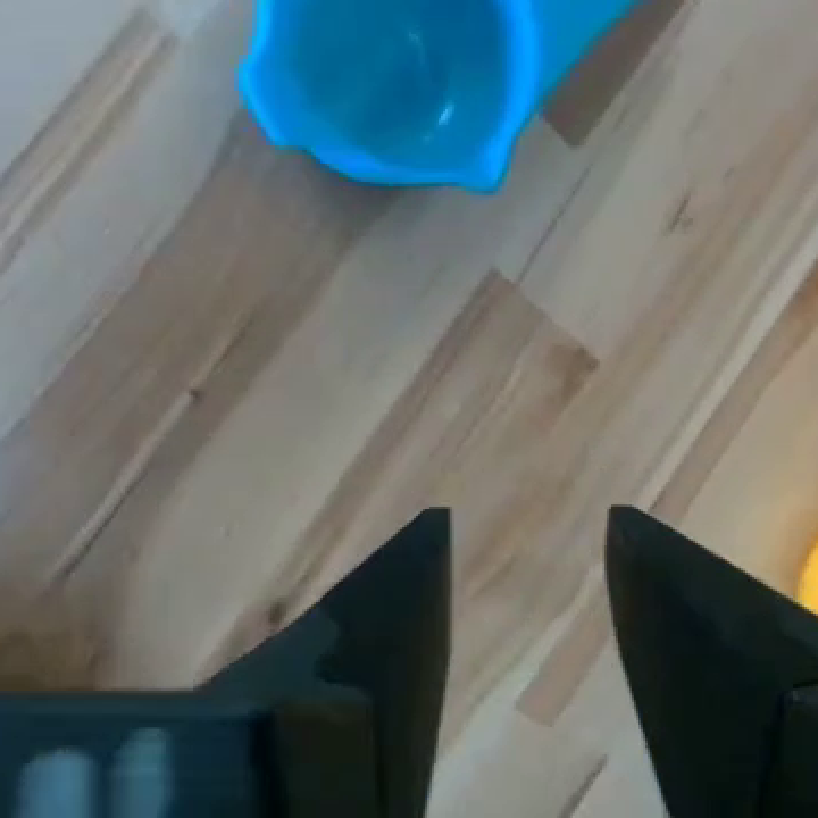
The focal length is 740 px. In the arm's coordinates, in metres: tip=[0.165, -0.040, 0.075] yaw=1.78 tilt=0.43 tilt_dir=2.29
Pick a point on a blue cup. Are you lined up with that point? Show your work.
Blue cup: pixel (398, 87)
Where the gripper would land: (380, 441)
Error right in the image ≈ 0.004 m
Error up in the image ≈ 0.087 m
Image right, in the arm's axes = (cos(yaw), sin(yaw)) = (cos(1.78), sin(1.78)) = (-0.208, 0.978)
Image up, in the arm's axes = (-sin(yaw), cos(yaw)) = (-0.978, -0.208)
Move = error right * image right + error up * image up = 0.004 * (-0.208, 0.978) + 0.087 * (-0.978, -0.208) = (-0.086, -0.014) m
Goal = tip + move = (0.165, -0.040) + (-0.086, -0.014) = (0.079, -0.054) m
Length of the move = sqrt((-0.086)^2 + (-0.014)^2) = 0.087 m
Lined up (within 0.02 m)? 0.087 >= 0.02, so no
